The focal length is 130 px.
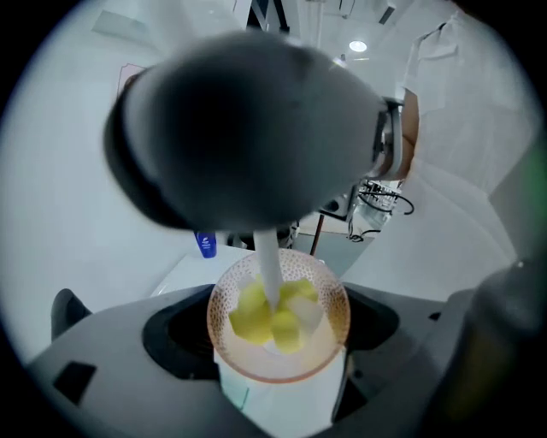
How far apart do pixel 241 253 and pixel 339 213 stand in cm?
32.1

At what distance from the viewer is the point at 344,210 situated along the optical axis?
119 millimetres

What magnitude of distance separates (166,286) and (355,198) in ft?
1.306

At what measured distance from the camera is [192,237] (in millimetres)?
363

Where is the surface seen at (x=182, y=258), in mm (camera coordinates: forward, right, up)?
(321, -270, -116)

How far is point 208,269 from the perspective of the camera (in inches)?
12.18

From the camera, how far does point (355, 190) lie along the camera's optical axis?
0.110 m

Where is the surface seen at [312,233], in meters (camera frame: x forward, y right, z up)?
(2.041, 0.617, -0.241)

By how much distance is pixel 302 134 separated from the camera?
0.030 m

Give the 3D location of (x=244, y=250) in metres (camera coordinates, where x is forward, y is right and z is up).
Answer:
(0.389, -0.096, -0.097)

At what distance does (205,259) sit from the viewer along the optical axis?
0.336 meters

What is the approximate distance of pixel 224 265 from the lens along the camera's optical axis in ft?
1.078

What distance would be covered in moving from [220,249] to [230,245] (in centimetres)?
21.6

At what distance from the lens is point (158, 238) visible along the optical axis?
0.245 metres

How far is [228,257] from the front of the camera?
0.356 m

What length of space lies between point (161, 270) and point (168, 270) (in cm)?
2.5
